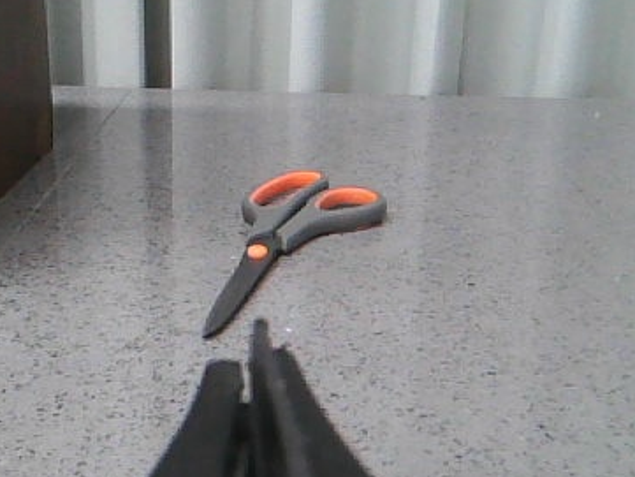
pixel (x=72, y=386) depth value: 0.323 metres
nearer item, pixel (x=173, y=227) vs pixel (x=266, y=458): pixel (x=266, y=458)
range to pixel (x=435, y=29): 0.767 metres
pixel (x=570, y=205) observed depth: 0.541 metres
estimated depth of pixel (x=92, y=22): 0.757 metres
